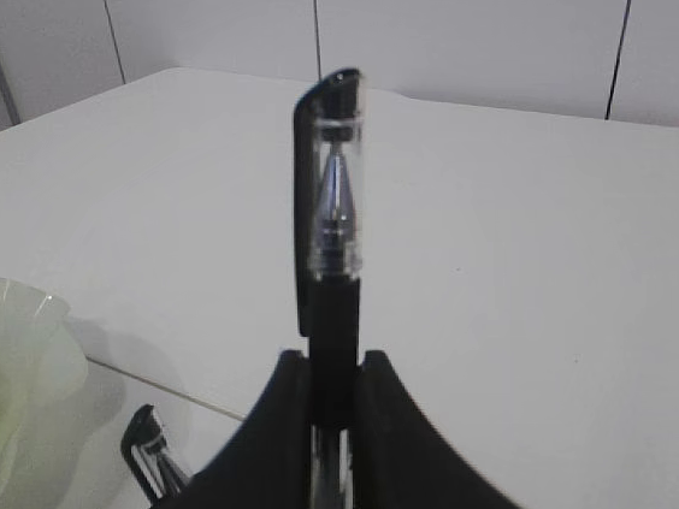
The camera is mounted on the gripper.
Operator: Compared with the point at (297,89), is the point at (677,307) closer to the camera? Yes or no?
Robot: Yes.
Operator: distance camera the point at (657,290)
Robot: Approx. 0.416 meters.
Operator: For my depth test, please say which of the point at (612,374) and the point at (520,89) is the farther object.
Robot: The point at (520,89).
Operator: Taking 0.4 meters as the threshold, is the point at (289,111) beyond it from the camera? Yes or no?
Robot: Yes.
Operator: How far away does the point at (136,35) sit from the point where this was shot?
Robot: Approx. 1.051 meters.
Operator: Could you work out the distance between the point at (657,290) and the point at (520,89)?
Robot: Approx. 0.408 meters.
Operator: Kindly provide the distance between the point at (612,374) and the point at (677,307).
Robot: Approx. 0.090 meters.
